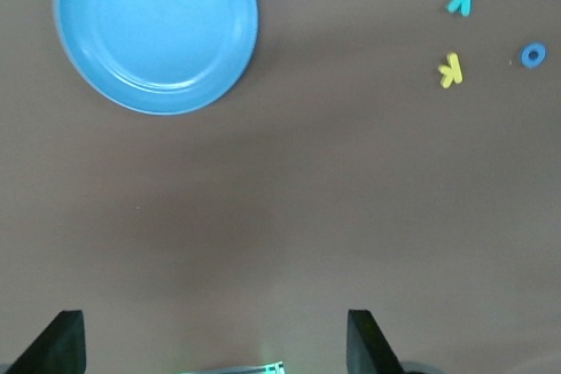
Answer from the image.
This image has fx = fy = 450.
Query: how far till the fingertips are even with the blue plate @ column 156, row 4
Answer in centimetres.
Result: 30 centimetres
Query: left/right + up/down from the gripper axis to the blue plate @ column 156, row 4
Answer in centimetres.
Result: Left 8 centimetres, up 19 centimetres
